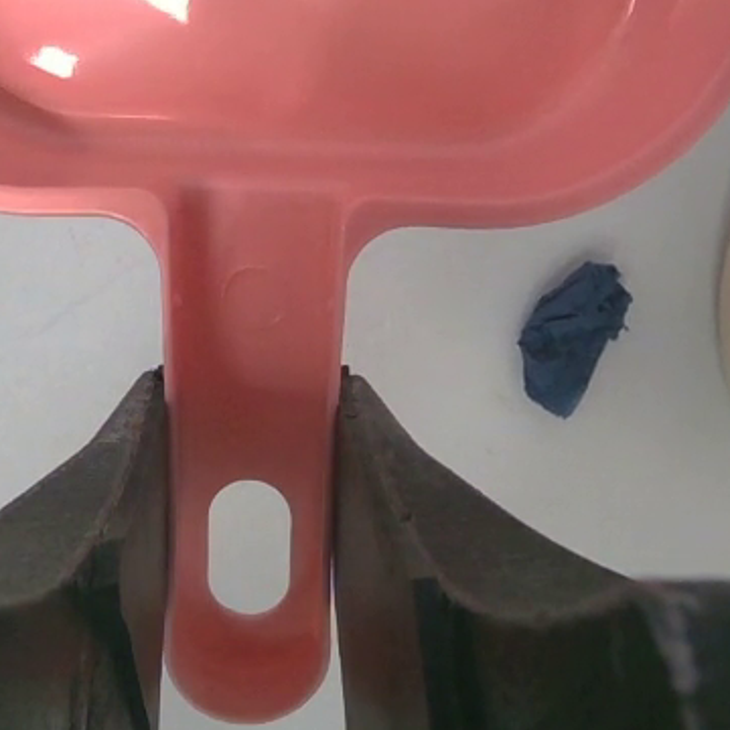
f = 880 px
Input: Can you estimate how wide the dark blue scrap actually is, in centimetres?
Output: Approximately 3.2 centimeters
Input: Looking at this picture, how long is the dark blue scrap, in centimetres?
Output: Approximately 6.3 centimeters
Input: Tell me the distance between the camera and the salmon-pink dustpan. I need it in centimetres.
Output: Approximately 14.1 centimeters
